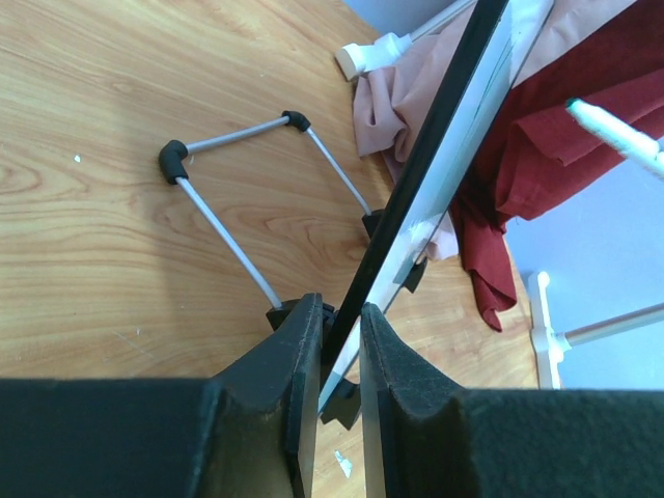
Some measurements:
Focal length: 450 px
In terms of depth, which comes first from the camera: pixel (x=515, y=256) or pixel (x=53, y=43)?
Pixel (x=53, y=43)
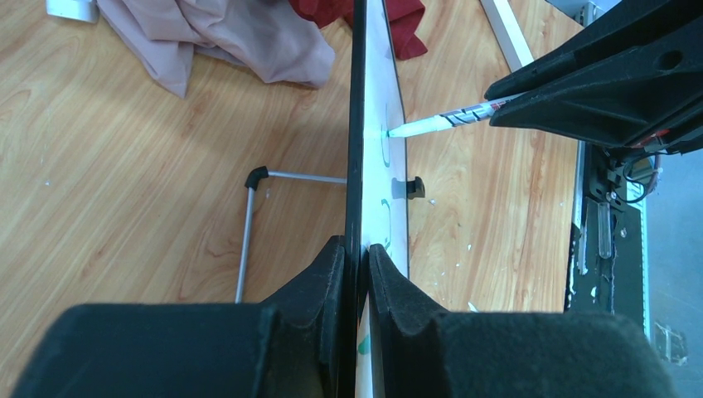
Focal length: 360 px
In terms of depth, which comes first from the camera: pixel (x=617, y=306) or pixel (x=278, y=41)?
Pixel (x=278, y=41)
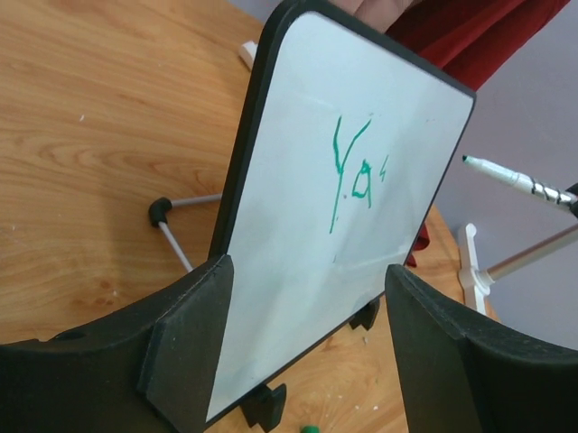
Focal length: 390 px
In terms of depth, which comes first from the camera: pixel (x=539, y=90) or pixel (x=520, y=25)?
Pixel (x=520, y=25)
